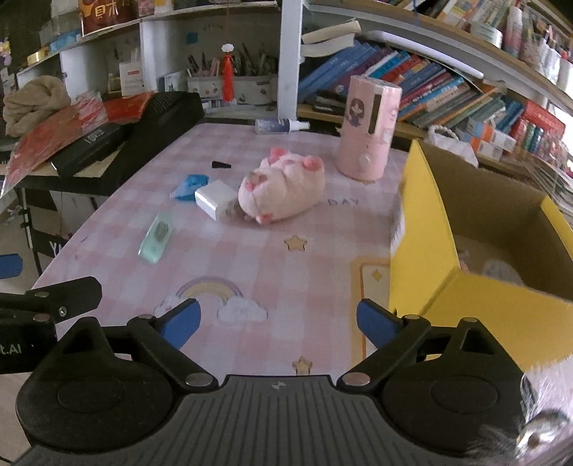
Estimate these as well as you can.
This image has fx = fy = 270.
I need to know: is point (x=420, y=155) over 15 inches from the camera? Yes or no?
no
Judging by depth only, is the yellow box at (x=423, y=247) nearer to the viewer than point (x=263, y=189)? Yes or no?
yes
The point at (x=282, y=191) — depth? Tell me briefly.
Approximately 11.7 inches.
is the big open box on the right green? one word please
no
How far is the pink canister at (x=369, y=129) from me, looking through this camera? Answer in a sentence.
I'd estimate 14.3 inches.
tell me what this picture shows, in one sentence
a black gripper reaches over a pale pink table with rainbow and star designs, holding a pink plush-looking thing, a pink canister, a few small items and a big open yellow box, with shelves of books behind.
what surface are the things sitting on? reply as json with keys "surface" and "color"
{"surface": "table", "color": "pale pink"}
